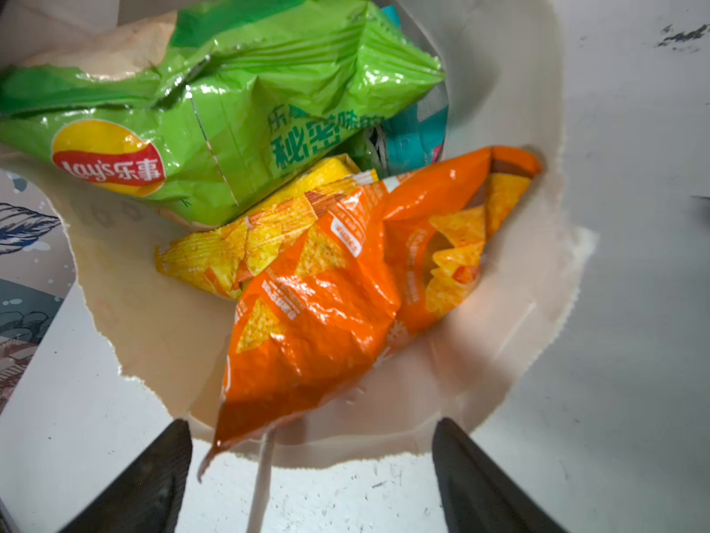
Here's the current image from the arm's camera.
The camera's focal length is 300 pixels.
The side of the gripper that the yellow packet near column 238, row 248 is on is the left.
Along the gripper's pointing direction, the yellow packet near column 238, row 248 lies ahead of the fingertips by 63 mm.
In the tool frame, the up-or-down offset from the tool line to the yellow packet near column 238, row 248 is 32 mm up.
